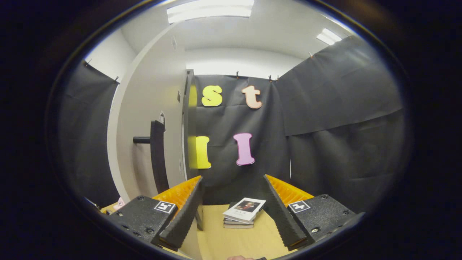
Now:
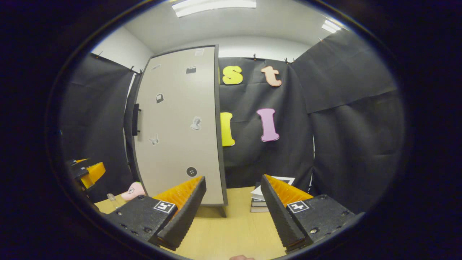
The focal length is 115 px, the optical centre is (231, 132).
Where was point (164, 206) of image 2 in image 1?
on the gripper
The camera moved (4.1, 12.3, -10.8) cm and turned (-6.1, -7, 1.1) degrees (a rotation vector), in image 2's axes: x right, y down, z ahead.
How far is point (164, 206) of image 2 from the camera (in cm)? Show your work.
In image 1: it moves with the camera, so can't triangulate
Estimated depth ≈ 6.2 cm
